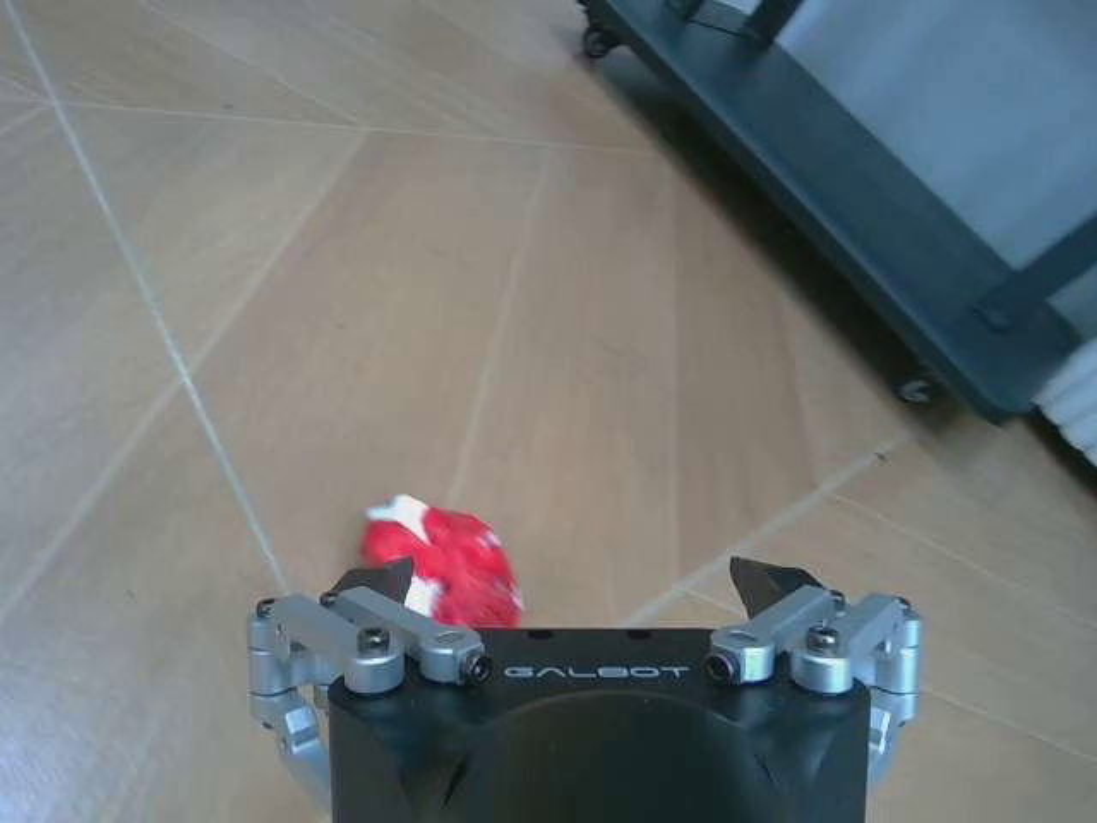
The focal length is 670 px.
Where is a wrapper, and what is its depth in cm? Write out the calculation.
Location: (441, 552)
Edges: (362, 540), (516, 587)
Apparent size = √((516 - 362)² + (587 - 540)²) = 161 px
Real size ≈ 7.0 cm
Distance from the camera = focal length × real size / apparent size = 670 × 7.0 / 161 = 29.1 cm
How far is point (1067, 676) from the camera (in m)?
0.539
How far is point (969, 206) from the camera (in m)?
0.940
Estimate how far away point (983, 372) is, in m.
0.604
